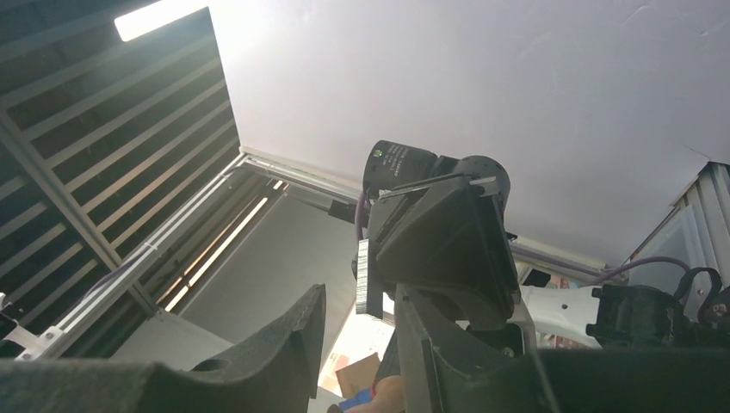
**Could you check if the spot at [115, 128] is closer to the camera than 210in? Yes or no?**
Yes.

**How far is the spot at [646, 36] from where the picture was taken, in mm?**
Approximately 491mm.

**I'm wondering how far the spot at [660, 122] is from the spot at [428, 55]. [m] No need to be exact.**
Approximately 0.37m.

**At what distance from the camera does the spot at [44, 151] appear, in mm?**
Approximately 2274mm.

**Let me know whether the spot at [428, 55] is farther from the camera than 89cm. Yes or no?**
No.

